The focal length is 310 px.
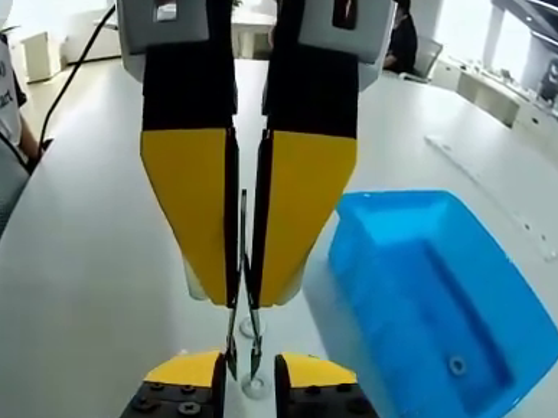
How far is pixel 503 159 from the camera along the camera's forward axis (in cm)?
50.7

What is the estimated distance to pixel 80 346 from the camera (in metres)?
0.137

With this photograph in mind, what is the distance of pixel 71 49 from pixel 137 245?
4715 mm

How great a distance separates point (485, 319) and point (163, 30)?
0.260m

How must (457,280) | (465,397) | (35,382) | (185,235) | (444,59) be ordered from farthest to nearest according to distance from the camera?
(444,59)
(457,280)
(465,397)
(35,382)
(185,235)

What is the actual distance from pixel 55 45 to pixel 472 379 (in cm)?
476.9

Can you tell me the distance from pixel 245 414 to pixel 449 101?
98.2cm

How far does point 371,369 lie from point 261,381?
0.067 metres

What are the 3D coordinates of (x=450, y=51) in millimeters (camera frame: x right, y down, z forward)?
(2622, -2362, 3606)

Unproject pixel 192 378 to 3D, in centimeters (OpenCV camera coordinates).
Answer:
(-2.5, 5.0, 7.8)

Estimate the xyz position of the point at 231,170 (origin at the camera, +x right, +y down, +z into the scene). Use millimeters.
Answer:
(-11, -9, 70)

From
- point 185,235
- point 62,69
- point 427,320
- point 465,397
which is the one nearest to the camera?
point 185,235

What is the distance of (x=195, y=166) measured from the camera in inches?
2.66

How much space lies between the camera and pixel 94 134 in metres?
0.335

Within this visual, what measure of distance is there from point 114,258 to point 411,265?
0.230m

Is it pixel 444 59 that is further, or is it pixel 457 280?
pixel 444 59

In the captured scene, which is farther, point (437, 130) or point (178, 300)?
point (437, 130)

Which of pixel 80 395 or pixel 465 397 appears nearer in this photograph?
pixel 80 395

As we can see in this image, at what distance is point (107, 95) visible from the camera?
45.4cm

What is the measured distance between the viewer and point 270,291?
7.9 cm

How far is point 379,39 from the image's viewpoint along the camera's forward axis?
0.226ft

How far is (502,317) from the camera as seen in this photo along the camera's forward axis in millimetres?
171

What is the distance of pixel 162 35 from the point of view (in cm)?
6.3
